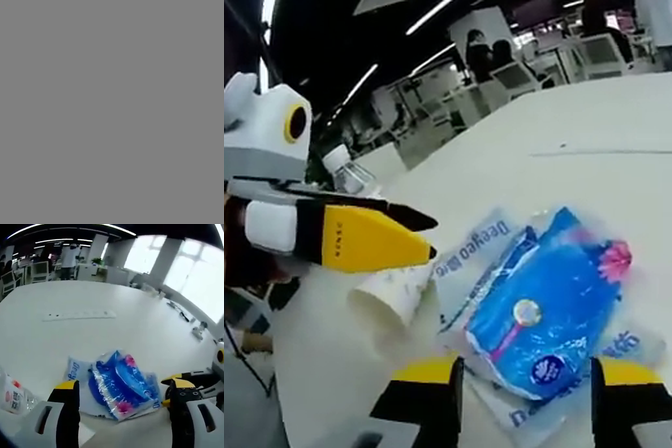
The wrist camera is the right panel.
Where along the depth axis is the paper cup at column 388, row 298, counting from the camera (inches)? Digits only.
8.9

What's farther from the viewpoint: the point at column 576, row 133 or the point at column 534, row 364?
point at column 576, row 133

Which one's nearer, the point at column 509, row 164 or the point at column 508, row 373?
point at column 508, row 373

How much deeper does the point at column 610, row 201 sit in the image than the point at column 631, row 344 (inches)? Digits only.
5.0

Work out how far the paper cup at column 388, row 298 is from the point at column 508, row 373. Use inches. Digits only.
4.8

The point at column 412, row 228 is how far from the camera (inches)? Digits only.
9.1

